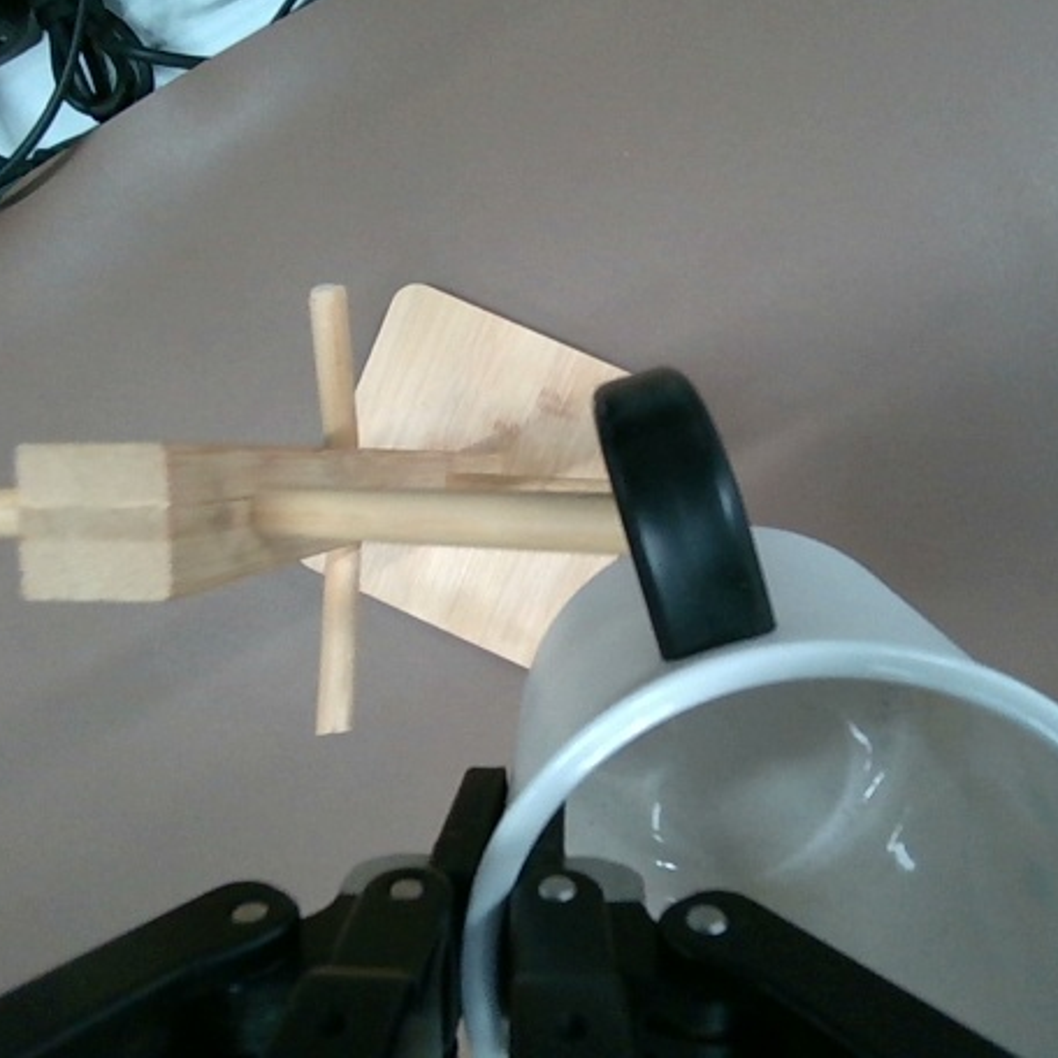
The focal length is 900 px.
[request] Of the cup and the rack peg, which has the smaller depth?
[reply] rack peg
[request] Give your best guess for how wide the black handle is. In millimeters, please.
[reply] 15
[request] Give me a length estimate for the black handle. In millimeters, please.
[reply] 38
